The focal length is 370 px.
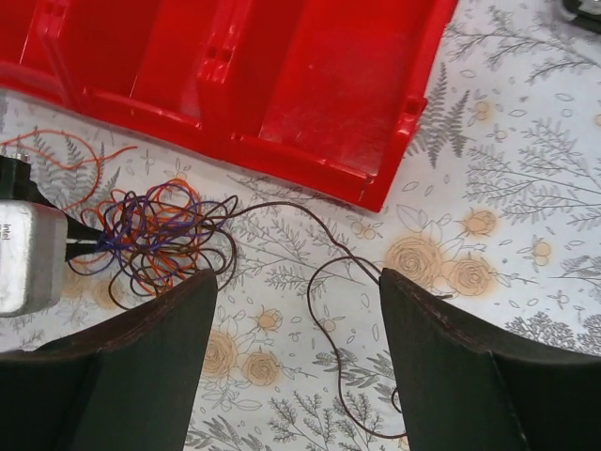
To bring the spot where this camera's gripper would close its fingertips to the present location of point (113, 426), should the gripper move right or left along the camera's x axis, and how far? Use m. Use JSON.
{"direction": "left", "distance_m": 0.035}

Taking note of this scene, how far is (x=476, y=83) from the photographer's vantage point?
26.6 centimetres

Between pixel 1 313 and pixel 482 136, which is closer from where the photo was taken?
pixel 1 313

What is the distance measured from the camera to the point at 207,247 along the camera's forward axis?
0.299 meters

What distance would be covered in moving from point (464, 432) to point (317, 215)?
0.714ft

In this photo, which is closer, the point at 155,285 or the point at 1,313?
the point at 1,313

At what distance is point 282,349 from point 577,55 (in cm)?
30.0

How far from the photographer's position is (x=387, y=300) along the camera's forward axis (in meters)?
0.140

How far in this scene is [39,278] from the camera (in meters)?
0.134

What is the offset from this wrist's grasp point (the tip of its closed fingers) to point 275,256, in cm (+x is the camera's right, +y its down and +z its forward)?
(-1.8, 0.1, 14.0)

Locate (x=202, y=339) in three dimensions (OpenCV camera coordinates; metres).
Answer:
(-0.034, 0.038, 0.129)

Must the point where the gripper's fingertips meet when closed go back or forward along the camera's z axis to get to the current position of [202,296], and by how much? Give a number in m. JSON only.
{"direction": "back", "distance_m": 0.022}

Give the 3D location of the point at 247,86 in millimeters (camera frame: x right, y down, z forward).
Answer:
(-35, -95, 244)

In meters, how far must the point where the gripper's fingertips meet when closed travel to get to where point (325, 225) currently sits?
0.137

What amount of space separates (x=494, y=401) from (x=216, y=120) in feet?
0.728

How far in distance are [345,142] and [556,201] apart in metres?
0.154

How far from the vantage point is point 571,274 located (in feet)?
0.825

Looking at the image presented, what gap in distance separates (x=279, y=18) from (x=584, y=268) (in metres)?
0.272

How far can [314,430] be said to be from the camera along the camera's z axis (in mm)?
280

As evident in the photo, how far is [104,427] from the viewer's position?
6.8 centimetres

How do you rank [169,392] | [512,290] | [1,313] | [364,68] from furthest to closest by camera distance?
[364,68] → [512,290] → [1,313] → [169,392]

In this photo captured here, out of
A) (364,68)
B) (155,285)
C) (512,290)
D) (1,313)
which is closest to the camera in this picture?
(1,313)

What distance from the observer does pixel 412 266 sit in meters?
0.271

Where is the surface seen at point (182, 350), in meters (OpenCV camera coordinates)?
(-0.034, 0.035, 0.107)

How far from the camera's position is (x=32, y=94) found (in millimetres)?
297

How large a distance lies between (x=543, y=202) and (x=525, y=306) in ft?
0.243
